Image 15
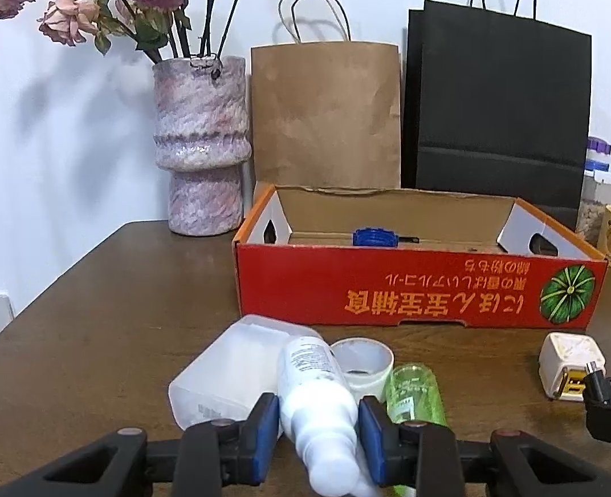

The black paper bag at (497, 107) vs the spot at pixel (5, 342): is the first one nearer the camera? no
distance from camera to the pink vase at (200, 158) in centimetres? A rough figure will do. 52 cm
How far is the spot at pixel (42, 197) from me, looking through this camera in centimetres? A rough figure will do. 68 cm
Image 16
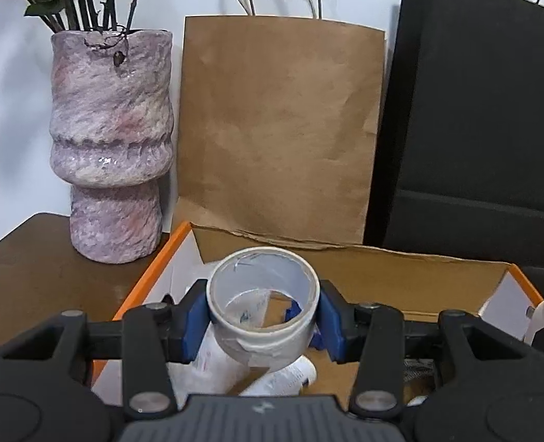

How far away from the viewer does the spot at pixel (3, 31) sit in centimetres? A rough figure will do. 40 cm
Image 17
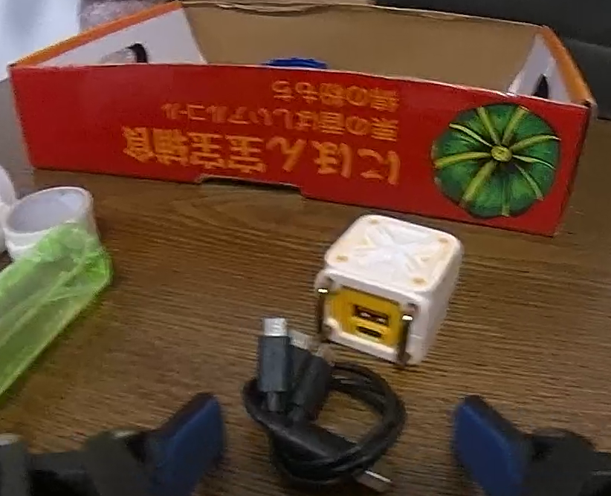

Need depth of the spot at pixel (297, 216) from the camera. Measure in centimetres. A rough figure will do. 27 cm
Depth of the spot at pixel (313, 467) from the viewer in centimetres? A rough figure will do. 14 cm
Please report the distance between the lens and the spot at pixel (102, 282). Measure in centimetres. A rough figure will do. 21 cm
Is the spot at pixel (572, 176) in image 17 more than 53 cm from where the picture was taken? no
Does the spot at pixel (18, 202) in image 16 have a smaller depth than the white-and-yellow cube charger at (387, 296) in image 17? no
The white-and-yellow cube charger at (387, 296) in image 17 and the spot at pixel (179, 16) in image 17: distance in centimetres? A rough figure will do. 40 cm
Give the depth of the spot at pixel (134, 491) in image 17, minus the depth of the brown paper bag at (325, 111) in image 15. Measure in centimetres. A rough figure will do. -48 cm
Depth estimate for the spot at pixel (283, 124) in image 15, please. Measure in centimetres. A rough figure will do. 57 cm
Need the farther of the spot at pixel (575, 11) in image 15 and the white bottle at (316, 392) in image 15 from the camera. the spot at pixel (575, 11) in image 15
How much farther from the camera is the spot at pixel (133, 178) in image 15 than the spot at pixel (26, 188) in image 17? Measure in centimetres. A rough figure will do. 35 cm
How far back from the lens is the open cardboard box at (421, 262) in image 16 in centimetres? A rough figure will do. 35 cm
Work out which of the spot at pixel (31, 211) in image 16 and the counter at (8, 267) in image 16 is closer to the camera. the counter at (8, 267) in image 16
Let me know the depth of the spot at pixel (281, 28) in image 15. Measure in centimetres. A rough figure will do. 58 cm
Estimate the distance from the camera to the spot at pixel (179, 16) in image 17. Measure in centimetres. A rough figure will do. 47 cm
